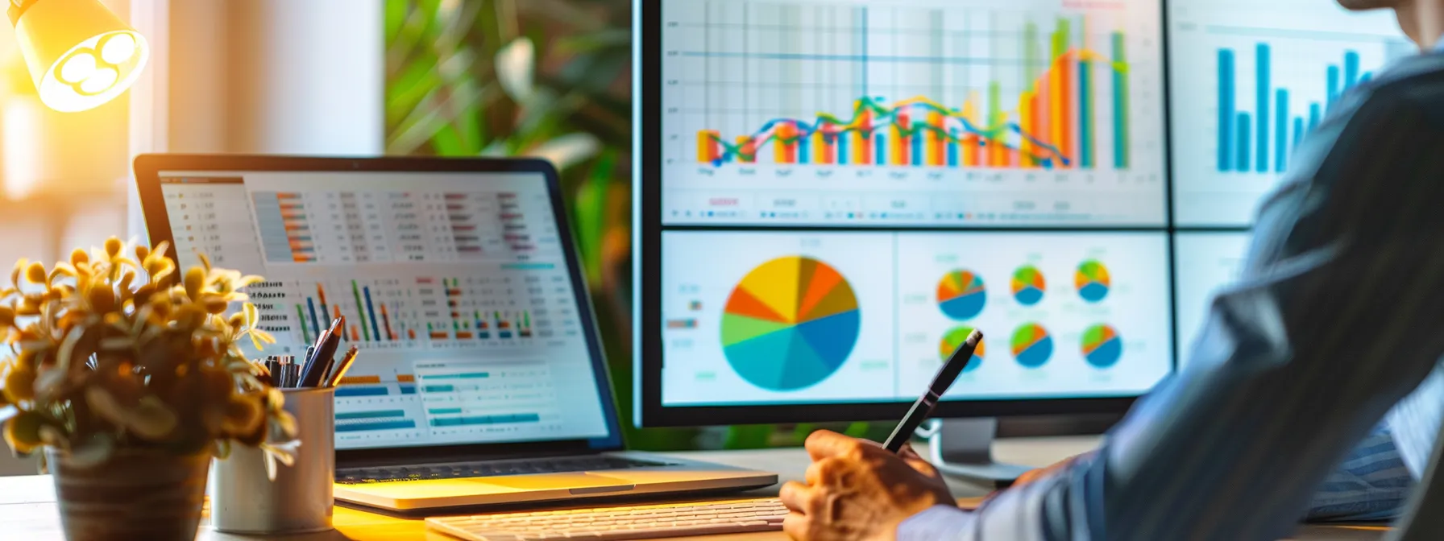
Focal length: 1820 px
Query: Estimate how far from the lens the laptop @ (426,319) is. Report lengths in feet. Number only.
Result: 4
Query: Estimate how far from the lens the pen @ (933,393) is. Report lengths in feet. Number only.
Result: 4
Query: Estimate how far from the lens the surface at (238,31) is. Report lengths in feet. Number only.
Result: 6
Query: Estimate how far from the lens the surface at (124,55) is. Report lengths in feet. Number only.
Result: 4
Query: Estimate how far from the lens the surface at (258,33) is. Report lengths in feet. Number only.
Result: 6
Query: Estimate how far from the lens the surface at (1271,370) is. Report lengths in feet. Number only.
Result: 3
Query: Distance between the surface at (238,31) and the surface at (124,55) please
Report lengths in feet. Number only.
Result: 2
